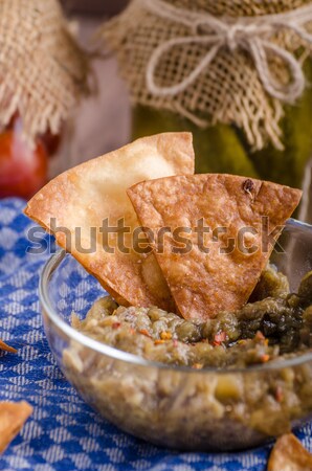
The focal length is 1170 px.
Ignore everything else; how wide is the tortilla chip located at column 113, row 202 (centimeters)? 6.0 centimeters.
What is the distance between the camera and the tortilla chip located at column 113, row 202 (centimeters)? 49.0 centimeters.
